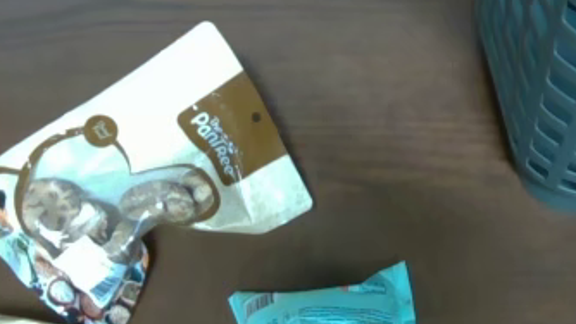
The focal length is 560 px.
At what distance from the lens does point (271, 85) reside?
509 millimetres

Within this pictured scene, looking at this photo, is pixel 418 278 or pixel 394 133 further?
pixel 394 133

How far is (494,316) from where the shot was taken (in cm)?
37.1

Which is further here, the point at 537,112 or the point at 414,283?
the point at 414,283

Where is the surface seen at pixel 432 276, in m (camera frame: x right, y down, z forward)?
(0.102, 0.081, 0.391)

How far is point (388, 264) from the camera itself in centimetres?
40.1

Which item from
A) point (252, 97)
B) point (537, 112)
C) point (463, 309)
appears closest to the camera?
point (537, 112)

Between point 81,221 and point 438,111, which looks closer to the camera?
point 81,221

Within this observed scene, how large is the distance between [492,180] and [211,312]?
0.763ft

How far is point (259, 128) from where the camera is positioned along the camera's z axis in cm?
41.5

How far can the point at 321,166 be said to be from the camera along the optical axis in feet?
1.490

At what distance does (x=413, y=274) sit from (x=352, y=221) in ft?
0.199

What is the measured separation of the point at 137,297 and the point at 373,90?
0.259 metres

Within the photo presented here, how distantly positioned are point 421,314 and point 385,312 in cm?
4.8

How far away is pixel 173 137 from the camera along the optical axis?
1.379 feet

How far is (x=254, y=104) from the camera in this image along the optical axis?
41.6cm

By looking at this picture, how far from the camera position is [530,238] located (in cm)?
39.7

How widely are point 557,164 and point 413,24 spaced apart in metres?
0.219

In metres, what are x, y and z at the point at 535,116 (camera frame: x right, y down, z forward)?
(0.149, -0.027, 0.340)

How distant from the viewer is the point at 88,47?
57.1 cm

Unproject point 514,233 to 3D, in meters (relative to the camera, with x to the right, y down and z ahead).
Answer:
(0.163, 0.052, 0.401)

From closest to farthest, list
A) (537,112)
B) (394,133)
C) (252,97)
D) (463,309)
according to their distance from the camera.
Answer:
1. (537,112)
2. (463,309)
3. (252,97)
4. (394,133)

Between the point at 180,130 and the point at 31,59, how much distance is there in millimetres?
248
